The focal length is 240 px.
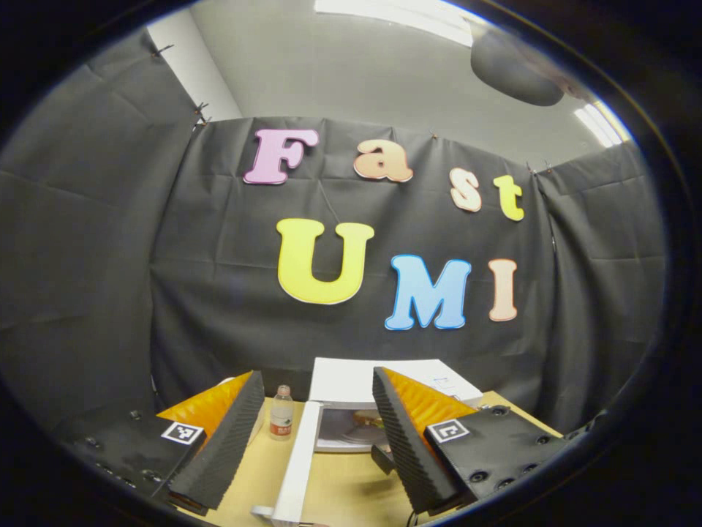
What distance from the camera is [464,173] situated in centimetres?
109.3

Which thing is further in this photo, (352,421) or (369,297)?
(369,297)

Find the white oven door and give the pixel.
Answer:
(297, 461)

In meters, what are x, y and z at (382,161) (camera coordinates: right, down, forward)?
(0.162, -0.548, 1.014)

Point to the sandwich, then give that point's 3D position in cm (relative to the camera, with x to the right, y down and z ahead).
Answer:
(368, 419), at (7.6, 55.2, 58.5)

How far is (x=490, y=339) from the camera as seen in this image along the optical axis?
0.897 meters

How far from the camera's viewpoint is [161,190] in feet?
2.214

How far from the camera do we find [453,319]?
2.921 ft

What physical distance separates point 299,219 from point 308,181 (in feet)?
0.711

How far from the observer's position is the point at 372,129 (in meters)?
1.084

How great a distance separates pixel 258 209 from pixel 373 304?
1.974 feet

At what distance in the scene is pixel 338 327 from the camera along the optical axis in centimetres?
81.0

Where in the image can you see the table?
(348, 490)

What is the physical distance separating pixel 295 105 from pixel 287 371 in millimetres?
2809

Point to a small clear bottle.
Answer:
(281,413)

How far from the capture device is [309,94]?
1.842 meters

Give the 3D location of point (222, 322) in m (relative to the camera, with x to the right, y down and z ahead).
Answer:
(-0.449, 0.239, 0.713)

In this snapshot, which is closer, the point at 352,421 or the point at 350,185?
the point at 352,421

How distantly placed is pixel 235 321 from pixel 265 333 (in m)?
0.121

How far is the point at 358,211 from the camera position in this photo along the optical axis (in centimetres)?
92.4

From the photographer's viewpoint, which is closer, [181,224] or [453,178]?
[181,224]
